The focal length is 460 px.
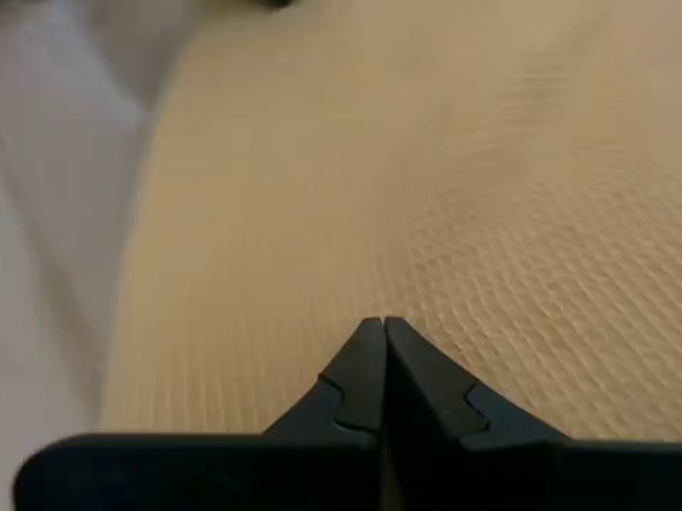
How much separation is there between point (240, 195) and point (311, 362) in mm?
64

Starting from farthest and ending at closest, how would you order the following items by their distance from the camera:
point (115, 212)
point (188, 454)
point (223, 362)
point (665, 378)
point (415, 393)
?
point (115, 212), point (223, 362), point (665, 378), point (415, 393), point (188, 454)

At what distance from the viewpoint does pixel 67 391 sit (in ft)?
0.407

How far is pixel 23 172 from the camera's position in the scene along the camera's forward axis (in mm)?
188

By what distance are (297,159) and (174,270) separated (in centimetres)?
5.3

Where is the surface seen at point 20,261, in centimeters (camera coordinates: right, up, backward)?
(-11.0, -0.2, -15.8)

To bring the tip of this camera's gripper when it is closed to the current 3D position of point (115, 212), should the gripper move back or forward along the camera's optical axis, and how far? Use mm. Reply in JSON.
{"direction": "forward", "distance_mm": 52}

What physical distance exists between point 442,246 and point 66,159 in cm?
15.6

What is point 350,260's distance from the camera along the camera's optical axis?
127 mm

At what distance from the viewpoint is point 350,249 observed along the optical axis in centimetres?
12.9

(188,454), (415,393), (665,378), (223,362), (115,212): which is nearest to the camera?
(188,454)

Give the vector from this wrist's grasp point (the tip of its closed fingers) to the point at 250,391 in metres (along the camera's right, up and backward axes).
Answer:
(-0.033, -0.014, -0.002)

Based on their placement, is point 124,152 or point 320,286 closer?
point 320,286

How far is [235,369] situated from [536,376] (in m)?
0.071

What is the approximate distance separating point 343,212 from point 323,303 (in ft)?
0.100

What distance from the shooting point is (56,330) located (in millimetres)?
137

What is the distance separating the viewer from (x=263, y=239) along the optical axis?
0.137 meters

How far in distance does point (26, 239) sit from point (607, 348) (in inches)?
7.26

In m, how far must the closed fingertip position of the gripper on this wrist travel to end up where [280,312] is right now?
0.030

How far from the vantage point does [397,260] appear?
4.92 inches

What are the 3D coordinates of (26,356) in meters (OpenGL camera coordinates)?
(-0.092, -0.030, -0.134)

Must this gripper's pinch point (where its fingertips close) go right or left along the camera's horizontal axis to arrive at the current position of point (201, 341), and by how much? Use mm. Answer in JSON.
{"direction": "left", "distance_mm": 48}

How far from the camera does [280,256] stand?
5.23 inches

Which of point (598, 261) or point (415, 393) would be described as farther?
point (598, 261)

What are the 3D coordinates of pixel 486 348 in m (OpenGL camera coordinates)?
(0.034, -0.022, -0.106)

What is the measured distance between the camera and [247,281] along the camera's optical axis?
0.130m
